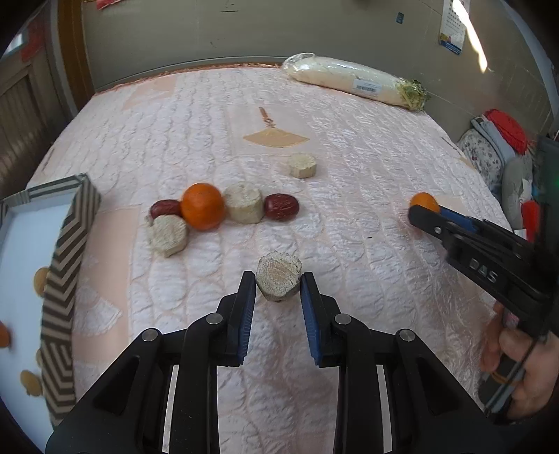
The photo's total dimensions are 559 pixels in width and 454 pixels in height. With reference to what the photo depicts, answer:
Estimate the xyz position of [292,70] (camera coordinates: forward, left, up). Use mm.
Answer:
(330, -31, 300)

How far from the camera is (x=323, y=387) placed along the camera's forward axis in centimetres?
10.6

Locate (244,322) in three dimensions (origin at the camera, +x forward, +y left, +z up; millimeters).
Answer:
(81, 13, -38)

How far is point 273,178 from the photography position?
0.20 m

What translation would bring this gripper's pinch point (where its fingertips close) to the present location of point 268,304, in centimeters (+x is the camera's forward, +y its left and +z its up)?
(0.5, 0.5, -1.5)

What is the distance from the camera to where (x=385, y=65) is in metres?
0.55

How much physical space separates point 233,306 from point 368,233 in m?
0.13

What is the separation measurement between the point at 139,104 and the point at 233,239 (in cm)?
32.8

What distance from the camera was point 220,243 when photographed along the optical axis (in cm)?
15.5

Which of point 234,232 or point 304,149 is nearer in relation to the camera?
point 234,232

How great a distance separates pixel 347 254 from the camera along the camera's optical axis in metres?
0.16

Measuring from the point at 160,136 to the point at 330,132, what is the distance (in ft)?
0.71

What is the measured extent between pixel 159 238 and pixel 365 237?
0.16m

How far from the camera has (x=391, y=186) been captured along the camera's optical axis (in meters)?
0.21

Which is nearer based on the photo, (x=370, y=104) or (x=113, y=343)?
(x=113, y=343)

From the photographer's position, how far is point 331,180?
8.09 inches

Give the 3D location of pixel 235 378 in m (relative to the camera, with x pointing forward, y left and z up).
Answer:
(0.106, 0.025, -0.091)

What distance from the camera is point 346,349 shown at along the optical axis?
63mm

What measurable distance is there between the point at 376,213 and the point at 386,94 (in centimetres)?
31.9

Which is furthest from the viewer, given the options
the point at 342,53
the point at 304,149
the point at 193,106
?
the point at 342,53

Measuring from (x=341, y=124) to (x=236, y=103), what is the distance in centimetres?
15.7

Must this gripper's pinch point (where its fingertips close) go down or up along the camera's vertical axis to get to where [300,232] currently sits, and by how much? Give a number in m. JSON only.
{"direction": "up", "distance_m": 0.032}

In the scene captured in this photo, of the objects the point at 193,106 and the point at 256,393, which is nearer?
the point at 256,393

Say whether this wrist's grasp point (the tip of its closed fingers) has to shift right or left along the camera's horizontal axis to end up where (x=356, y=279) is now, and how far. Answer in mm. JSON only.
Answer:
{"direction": "right", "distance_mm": 61}

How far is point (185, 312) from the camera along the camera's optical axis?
12.5 cm

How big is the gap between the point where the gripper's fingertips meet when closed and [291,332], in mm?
34

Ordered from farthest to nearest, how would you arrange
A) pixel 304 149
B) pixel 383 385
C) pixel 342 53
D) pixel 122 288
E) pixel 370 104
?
pixel 342 53, pixel 370 104, pixel 304 149, pixel 122 288, pixel 383 385
